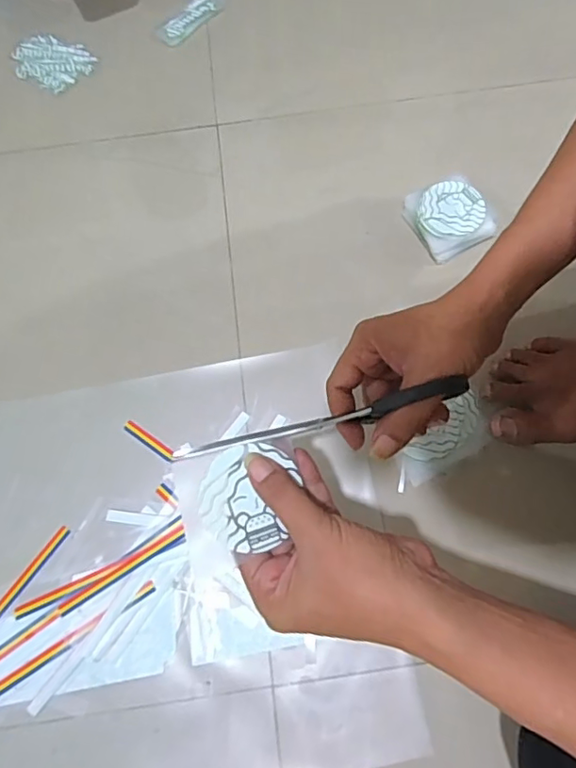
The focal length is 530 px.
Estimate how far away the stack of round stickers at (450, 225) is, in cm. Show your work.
Edge pixels: (416, 235), (485, 198)
Physical size: about 8.8 cm
Apparent size = sqrt((485 - 416)^2 + (235 - 198)^2) = 78 px
Depth = focal length * physical size / apparent size = 530 * 8.8 / 78 = 59.8 cm
